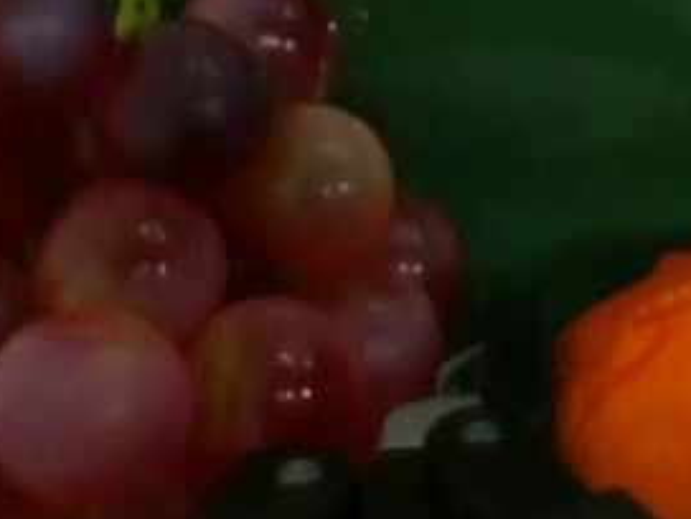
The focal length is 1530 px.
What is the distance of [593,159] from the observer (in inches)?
8.82

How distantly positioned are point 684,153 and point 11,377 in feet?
0.33

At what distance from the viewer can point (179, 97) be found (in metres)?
0.19

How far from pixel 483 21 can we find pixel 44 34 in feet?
0.22

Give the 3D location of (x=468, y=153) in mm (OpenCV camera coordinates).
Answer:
(18, -16, 226)

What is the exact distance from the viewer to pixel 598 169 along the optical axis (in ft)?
0.73

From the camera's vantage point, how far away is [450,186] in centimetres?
22.7

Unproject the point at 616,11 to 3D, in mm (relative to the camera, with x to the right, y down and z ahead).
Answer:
(39, -36, 221)

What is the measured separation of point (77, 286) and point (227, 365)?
0.02 metres

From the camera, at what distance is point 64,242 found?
0.19m

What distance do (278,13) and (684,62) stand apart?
62mm

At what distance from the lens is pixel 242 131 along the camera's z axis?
7.57 inches

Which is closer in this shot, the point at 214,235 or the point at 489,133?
the point at 214,235

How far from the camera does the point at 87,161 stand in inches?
7.80

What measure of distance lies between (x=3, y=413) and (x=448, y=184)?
7.8cm

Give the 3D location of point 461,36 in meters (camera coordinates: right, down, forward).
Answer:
(0.017, -0.033, 0.224)

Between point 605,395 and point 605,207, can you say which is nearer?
point 605,395

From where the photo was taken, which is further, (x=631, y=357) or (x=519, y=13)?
(x=519, y=13)

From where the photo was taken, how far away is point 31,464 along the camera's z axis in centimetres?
17.5

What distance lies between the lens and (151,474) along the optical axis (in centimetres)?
17.8

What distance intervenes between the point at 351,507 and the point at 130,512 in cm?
4.7
